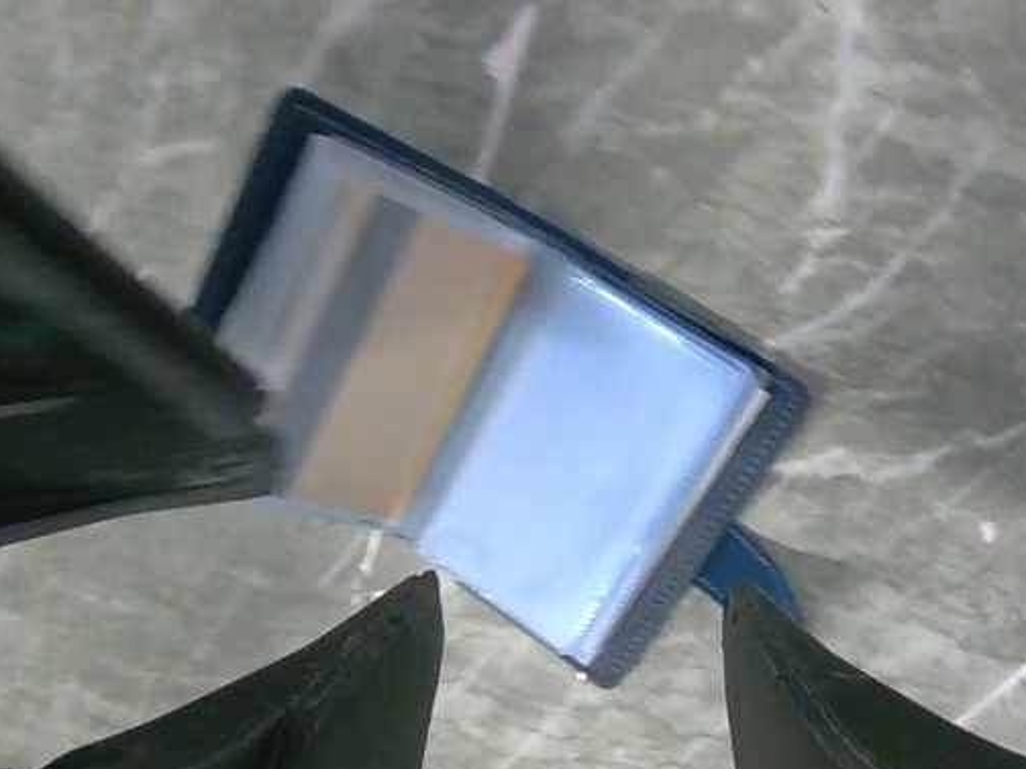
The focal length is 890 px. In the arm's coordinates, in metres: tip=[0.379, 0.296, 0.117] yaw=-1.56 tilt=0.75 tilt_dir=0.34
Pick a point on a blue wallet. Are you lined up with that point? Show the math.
Blue wallet: pixel (527, 413)
Going straight down, the gripper lands at: (697, 494)
Gap right in the picture ~ -0.048 m
Gap up in the picture ~ 0.023 m
Picture right, in the arm's axes = (cos(yaw), sin(yaw)) = (cos(-1.56), sin(-1.56)) = (0.011, -1.000)
Picture up, in the arm's axes = (-sin(yaw), cos(yaw)) = (1.000, 0.011)
Move = gap right * picture right + gap up * picture up = -0.048 * (0.011, -1.000) + 0.023 * (1.000, 0.011) = (0.022, 0.048) m
Target = tip + move = (0.379, 0.296) + (0.022, 0.048) = (0.401, 0.344) m
Length of the move = sqrt(0.022**2 + 0.048**2) = 0.053 m
Lined up (within 0.02 m)? 0.053 >= 0.02, so no
